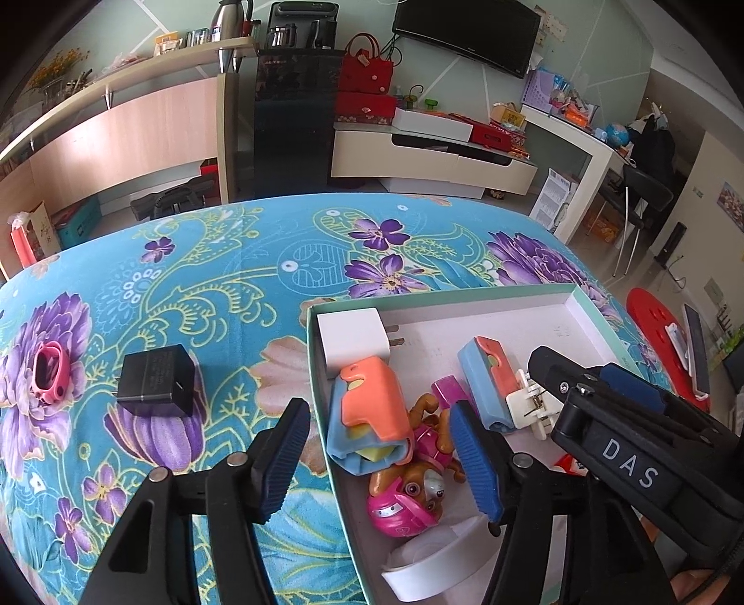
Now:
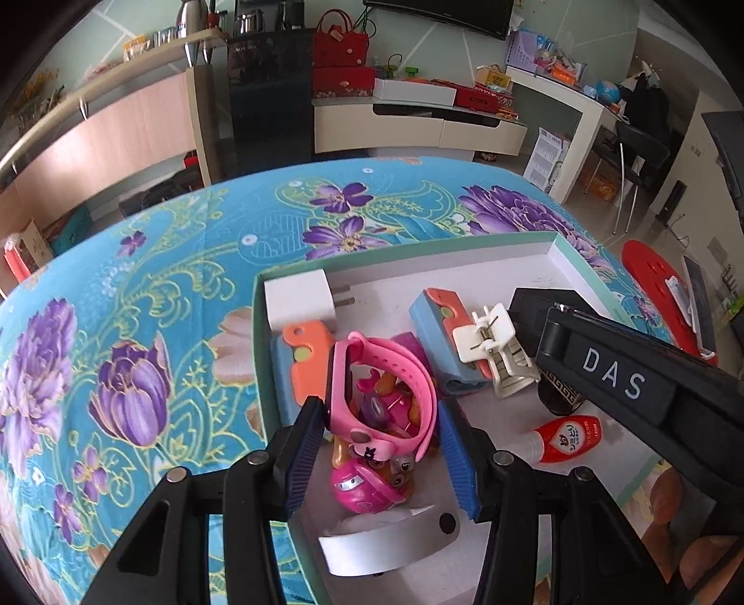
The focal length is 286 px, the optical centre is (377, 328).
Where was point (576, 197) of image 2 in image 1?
[579, 238]
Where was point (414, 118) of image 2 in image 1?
[430, 151]
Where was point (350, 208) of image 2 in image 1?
[388, 246]
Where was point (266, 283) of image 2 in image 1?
[319, 316]
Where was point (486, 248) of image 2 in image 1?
[515, 298]
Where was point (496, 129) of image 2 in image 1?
[507, 168]
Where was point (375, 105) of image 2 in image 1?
[394, 135]
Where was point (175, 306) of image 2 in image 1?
[210, 326]
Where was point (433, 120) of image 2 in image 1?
[448, 155]
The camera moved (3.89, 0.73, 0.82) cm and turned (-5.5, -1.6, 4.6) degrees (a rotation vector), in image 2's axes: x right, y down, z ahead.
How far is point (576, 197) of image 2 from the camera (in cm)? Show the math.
Same point in image 1: (579, 238)
Lens distortion: too large to triangulate
Estimated depth ~ 154.5 cm
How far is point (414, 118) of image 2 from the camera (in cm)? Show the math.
Same point in image 1: (430, 151)
Lens distortion: too large to triangulate
Estimated depth ~ 106.3 cm
